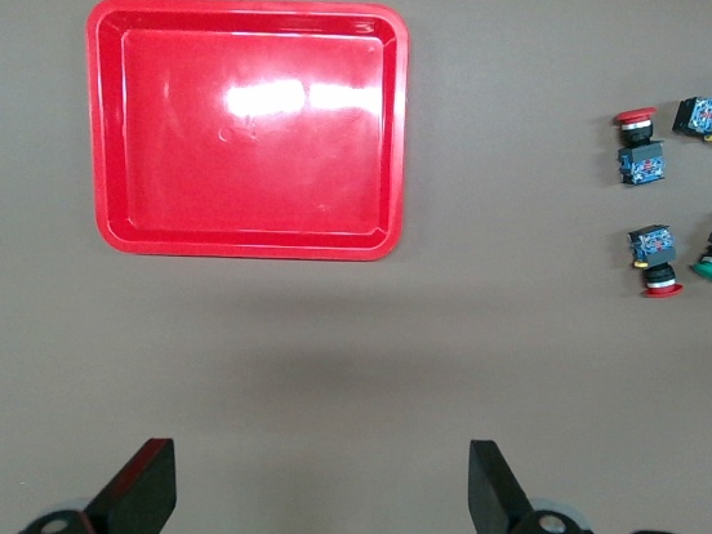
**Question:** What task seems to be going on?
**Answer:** Probably sorting small parts into a container.

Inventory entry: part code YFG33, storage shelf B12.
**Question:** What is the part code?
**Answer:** The part code is YFG33.

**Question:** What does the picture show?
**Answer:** An empty red tray lies on a plain grey surface, with a few small blue and black parts with red or green ends to its right and dark gripper fingers at the bottom.

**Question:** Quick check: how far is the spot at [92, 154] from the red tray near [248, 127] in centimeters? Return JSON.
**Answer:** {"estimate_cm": 17.9}

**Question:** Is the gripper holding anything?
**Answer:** No, it's empty.

